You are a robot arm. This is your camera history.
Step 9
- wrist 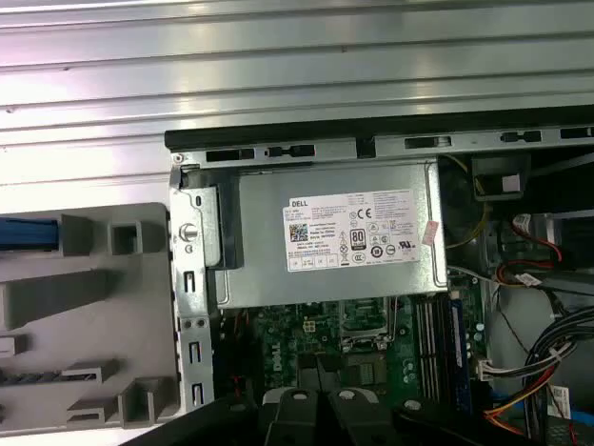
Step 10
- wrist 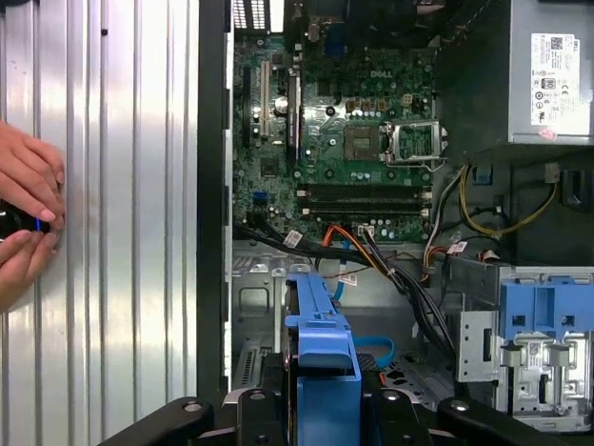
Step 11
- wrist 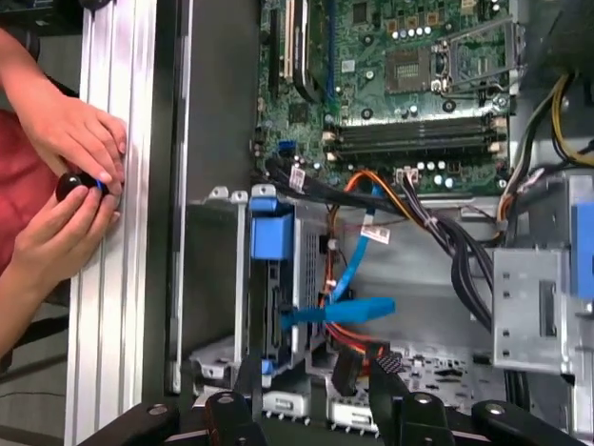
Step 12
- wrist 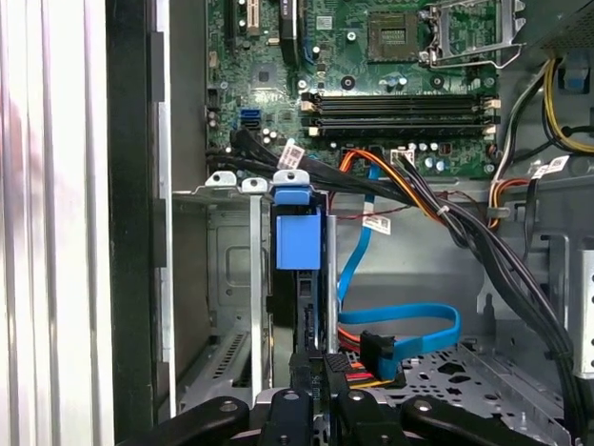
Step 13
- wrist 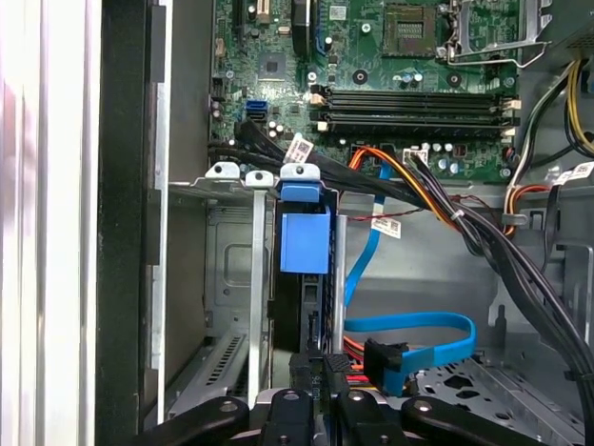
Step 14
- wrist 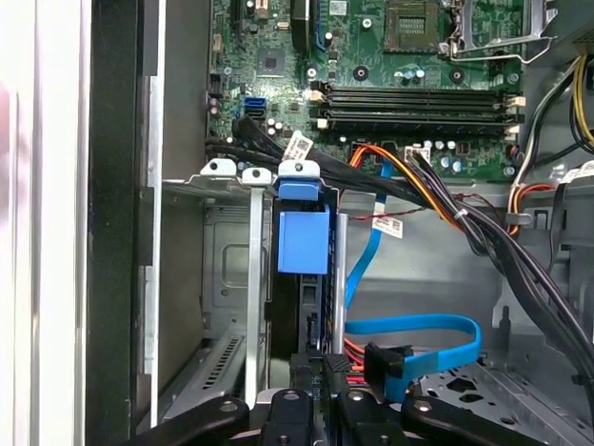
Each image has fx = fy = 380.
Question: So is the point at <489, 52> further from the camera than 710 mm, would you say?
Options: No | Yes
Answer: No

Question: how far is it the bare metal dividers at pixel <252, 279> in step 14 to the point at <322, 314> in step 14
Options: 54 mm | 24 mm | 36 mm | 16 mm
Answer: 36 mm

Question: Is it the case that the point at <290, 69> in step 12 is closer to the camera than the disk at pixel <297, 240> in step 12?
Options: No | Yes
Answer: No

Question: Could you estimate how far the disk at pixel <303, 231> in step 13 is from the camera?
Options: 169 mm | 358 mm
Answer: 169 mm

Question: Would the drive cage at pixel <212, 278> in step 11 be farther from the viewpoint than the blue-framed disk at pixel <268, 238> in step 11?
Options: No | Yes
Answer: Yes

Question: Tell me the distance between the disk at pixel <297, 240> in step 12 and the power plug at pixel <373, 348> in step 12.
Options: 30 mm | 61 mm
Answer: 61 mm

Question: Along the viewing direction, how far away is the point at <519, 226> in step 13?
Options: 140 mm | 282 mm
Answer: 282 mm

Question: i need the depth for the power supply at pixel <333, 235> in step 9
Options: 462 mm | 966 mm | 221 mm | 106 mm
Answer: 221 mm

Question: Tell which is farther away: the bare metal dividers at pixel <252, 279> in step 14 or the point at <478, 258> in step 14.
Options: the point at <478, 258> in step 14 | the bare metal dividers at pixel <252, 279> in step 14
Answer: the point at <478, 258> in step 14

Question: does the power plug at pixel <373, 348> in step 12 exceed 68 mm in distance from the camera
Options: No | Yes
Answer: Yes

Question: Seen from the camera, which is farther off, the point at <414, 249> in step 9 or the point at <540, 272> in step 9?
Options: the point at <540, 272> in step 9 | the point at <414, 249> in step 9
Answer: the point at <540, 272> in step 9

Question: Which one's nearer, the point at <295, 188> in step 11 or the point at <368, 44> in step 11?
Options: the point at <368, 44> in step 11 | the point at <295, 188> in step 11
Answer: the point at <295, 188> in step 11

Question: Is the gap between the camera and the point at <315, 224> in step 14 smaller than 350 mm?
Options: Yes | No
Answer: Yes

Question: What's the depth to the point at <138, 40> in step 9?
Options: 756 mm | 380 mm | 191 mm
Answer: 380 mm

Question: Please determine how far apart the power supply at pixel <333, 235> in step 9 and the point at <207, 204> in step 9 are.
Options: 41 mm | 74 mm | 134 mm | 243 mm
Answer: 74 mm

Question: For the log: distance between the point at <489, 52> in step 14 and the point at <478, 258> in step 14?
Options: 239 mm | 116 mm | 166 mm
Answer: 166 mm

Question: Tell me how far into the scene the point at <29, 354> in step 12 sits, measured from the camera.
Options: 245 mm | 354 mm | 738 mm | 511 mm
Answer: 354 mm

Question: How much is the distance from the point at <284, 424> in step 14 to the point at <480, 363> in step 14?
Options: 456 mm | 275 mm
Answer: 275 mm

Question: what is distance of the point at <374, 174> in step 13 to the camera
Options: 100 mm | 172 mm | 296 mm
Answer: 296 mm

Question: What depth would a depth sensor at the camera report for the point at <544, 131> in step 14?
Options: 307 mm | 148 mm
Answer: 307 mm

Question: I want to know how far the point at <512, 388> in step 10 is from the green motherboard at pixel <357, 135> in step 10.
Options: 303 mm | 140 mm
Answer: 303 mm

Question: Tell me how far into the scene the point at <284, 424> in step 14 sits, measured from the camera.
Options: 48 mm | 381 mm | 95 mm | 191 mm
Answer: 95 mm

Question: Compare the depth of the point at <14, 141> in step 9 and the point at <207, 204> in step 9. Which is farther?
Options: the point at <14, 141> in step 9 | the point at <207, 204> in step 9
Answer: the point at <14, 141> in step 9

